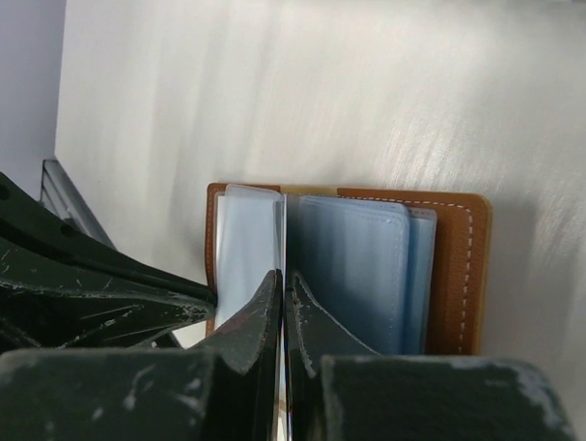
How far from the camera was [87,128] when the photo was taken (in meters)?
0.430

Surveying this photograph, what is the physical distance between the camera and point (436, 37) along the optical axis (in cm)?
11.8

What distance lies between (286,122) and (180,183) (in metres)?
0.110

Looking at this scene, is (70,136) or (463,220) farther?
(70,136)

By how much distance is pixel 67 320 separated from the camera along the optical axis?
188mm

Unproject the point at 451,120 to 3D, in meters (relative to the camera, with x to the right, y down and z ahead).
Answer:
(0.048, -0.030, 0.115)

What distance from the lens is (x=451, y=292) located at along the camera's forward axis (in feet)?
0.349

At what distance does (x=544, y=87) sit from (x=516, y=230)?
37mm

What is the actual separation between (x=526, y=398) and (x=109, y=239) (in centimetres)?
39.0

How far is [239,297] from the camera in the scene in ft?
0.618

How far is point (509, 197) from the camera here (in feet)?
0.336

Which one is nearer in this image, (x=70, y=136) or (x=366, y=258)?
(x=366, y=258)

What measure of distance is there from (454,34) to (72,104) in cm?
50.3

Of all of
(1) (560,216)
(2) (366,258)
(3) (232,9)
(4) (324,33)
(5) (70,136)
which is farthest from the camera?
(5) (70,136)

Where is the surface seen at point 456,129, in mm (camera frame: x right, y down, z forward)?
(49, -28, 114)

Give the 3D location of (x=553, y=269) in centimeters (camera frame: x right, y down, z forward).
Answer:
(6.6, 1.2, 9.4)

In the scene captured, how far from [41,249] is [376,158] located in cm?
15.5

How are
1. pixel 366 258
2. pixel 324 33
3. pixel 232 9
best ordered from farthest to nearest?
pixel 232 9, pixel 324 33, pixel 366 258

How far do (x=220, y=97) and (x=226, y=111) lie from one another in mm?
12

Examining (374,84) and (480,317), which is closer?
(480,317)

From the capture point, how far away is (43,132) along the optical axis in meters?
0.601

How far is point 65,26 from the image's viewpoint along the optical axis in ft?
1.697

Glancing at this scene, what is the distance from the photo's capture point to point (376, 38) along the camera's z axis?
13.5 centimetres
